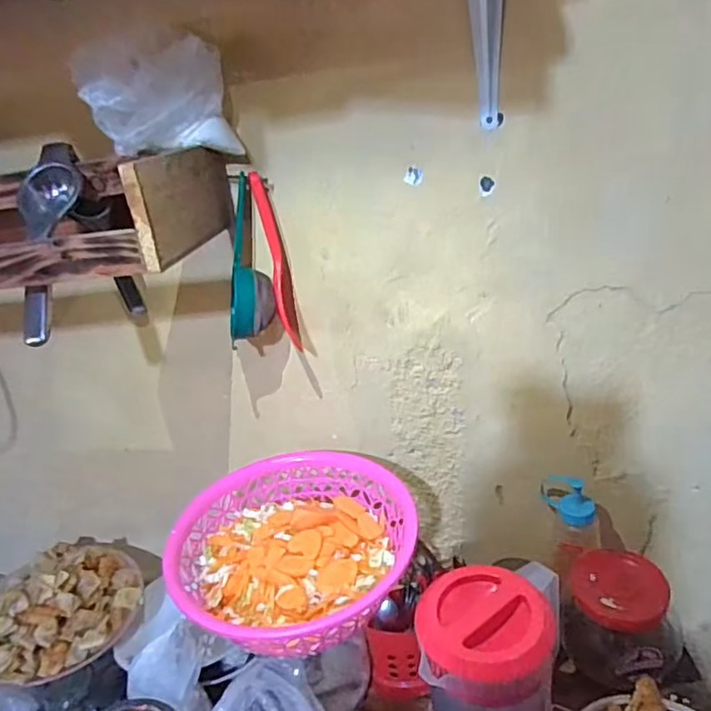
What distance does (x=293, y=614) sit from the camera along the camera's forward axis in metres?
0.590

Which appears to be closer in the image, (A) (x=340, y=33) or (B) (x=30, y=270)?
(B) (x=30, y=270)

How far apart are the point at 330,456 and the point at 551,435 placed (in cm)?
28.6

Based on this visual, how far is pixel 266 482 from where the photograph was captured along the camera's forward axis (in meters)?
0.743

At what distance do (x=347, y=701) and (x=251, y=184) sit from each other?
2.014 feet

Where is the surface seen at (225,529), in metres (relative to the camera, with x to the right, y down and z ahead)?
(-0.154, 0.206, 0.699)

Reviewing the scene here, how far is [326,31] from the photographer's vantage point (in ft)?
1.926

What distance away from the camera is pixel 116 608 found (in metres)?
0.756

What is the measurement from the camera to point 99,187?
0.606 metres

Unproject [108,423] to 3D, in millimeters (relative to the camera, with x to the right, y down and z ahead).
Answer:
(-353, 97, 845)

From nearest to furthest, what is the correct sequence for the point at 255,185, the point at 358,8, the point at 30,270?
the point at 30,270 < the point at 358,8 < the point at 255,185

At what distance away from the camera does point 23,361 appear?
0.801 metres

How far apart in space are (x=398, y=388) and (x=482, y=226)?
22.6 cm

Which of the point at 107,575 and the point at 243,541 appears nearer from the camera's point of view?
the point at 243,541

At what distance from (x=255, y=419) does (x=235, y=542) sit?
0.173 metres

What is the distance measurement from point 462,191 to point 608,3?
209 mm

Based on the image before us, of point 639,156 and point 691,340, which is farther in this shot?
point 691,340

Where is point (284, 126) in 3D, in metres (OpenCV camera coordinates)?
(-0.076, -0.244, 0.628)

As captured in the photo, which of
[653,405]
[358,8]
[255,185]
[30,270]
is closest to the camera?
[30,270]

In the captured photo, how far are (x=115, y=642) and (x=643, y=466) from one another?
2.323 feet

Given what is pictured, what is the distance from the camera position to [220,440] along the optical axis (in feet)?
2.656

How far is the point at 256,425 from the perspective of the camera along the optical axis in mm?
796

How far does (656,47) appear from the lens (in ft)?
1.811
